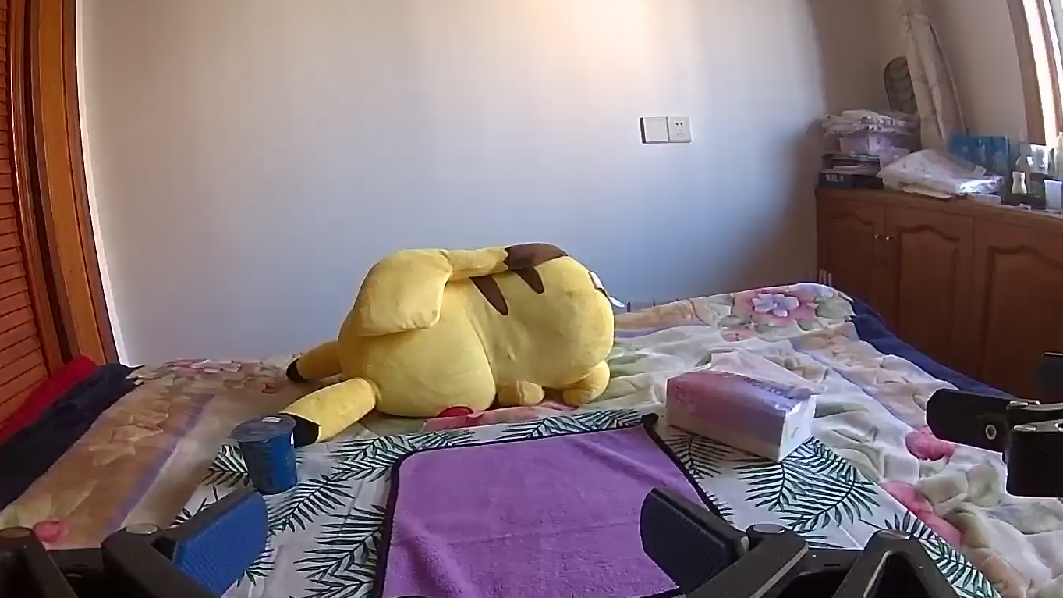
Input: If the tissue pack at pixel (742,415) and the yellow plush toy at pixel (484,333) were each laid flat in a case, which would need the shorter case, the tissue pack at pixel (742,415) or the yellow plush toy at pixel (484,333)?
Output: the tissue pack
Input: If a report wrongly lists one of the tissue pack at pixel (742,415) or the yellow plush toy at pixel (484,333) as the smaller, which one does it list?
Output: the yellow plush toy
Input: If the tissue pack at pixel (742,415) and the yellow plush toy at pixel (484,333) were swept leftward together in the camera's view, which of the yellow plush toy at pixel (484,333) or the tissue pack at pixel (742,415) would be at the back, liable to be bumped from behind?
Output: the tissue pack
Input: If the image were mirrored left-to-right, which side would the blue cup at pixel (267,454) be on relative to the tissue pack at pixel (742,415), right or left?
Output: right
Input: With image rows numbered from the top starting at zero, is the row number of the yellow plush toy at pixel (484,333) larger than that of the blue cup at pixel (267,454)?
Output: no
